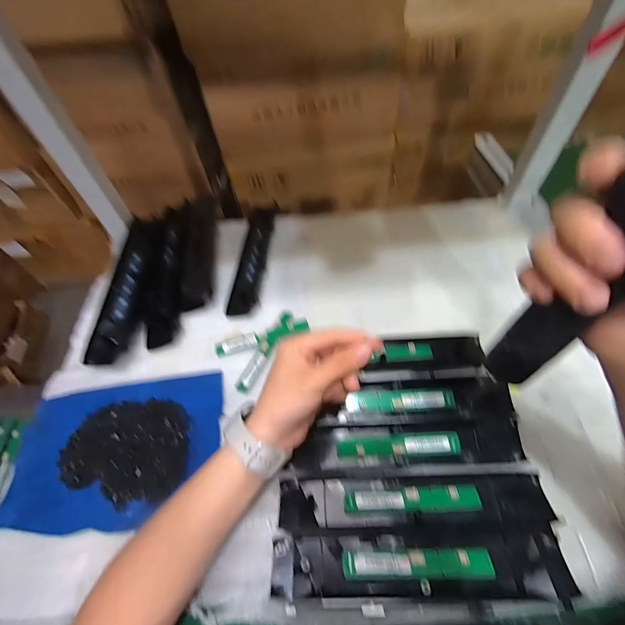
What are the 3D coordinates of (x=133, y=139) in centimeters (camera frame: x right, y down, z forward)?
(-63.4, -61.2, 110.4)

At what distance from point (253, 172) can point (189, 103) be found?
34.7cm

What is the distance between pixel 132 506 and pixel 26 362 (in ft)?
4.712

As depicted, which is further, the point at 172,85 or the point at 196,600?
the point at 172,85

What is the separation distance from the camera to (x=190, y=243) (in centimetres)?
55.5

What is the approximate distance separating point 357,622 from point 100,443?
332 mm

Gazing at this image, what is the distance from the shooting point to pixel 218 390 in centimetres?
41.7

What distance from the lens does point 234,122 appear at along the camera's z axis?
90.5 cm

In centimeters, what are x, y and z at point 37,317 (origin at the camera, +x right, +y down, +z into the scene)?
(-129.6, 2.4, 146.9)

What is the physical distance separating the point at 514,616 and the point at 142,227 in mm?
708

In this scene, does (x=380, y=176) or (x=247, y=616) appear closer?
(x=247, y=616)

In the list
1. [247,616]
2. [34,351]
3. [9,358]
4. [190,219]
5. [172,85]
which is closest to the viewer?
[247,616]

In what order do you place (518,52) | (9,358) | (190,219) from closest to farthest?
(190,219) < (518,52) < (9,358)

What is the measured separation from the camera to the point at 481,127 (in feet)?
3.343

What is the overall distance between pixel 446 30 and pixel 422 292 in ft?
2.605

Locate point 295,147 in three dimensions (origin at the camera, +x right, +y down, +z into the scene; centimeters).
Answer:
(-5.5, -53.3, 100.4)

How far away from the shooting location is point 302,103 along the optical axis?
895 millimetres

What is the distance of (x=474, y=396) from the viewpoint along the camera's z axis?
1.243 ft

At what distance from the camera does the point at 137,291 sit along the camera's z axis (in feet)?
1.580

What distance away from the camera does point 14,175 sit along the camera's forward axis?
1.096 metres

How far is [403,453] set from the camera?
351mm

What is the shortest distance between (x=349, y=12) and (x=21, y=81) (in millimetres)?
730
